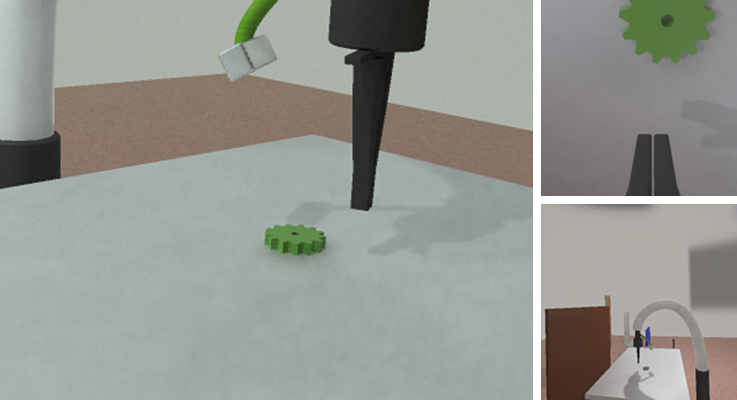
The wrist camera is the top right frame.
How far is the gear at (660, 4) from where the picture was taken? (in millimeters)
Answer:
123mm.
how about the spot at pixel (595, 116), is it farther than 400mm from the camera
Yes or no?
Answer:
No.
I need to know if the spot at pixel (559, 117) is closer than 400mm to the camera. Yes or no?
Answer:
Yes.
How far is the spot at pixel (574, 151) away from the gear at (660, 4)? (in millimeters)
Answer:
130mm.
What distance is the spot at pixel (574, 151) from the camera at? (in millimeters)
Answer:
197mm.
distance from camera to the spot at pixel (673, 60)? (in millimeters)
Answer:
141mm.
